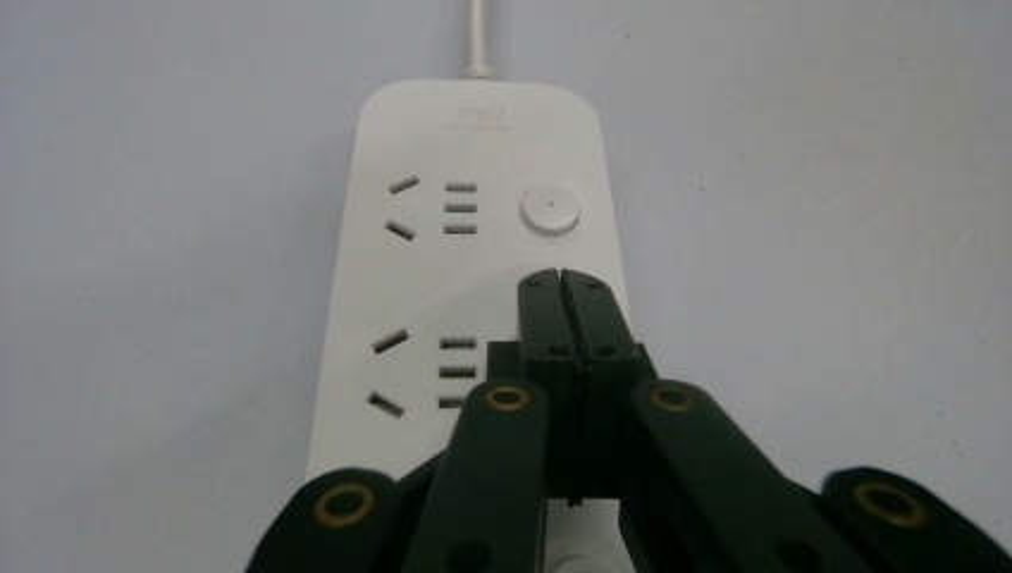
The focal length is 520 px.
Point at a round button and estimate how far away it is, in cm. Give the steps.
Position in the image: (552, 208)
Endpoints: (521, 210), (578, 210)
Span in pixels = 578 − 521 = 57 px
Actual span ≈ 1.4 cm
Depth = focal length × actual span / span in pixels = 520 × 1.4 / 57 = 12.8 cm
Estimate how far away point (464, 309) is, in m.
0.115
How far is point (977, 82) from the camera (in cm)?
21.4
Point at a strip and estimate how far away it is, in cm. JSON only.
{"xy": [406, 275], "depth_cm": 11.8}
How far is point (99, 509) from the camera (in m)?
0.118
